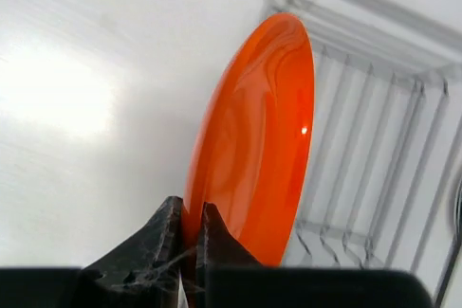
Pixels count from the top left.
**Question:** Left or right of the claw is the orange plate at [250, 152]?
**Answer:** right

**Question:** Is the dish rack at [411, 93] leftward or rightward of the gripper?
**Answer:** right

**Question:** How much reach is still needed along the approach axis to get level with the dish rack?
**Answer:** about 27.4 cm

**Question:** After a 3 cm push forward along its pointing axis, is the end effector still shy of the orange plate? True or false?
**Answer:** true

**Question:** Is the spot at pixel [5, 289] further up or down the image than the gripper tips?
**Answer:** down

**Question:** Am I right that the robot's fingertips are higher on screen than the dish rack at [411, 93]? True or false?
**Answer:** false

